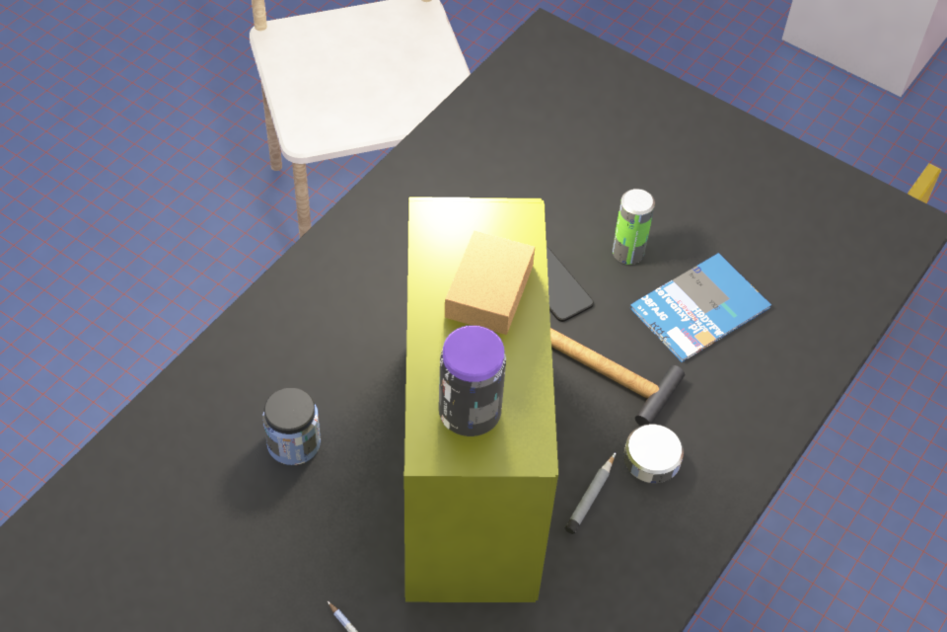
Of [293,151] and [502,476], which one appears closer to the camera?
[502,476]

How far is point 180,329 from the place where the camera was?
10.678ft

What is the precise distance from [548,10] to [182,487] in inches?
87.49

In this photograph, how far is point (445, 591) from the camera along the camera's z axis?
1963mm

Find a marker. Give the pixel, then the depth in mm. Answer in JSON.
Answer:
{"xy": [589, 497], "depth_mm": 2079}

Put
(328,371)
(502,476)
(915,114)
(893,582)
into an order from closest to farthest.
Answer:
(502,476) → (328,371) → (893,582) → (915,114)

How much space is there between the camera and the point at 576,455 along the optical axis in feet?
7.014

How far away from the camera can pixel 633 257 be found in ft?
7.660

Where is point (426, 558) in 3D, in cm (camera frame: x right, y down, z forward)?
(-6.1, 31.7, 188.4)

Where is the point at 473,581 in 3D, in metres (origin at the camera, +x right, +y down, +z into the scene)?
(-0.001, 0.357, 1.940)

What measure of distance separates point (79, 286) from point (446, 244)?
64.82 inches

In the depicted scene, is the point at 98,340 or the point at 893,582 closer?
the point at 893,582

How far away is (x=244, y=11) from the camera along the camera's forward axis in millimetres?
3877

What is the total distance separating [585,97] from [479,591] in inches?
39.37

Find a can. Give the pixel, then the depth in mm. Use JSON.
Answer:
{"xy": [633, 226], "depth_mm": 2272}

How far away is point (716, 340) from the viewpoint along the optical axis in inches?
89.37

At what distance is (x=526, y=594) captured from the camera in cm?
197.7

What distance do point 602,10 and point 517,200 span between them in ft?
6.873

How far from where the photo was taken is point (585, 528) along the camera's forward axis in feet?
6.780
